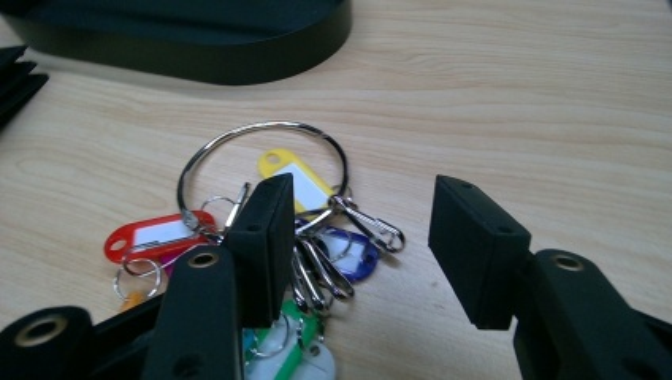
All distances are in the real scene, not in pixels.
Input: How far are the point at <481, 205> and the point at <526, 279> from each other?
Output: Around 2.1 cm.
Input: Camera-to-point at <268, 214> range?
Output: Around 8.0 cm.
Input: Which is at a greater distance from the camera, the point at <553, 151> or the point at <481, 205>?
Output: The point at <553, 151>.
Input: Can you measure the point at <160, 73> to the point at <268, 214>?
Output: Around 20.9 cm.
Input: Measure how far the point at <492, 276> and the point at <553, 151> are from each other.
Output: Around 14.1 cm.
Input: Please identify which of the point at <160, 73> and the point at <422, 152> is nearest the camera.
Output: The point at <422, 152>.
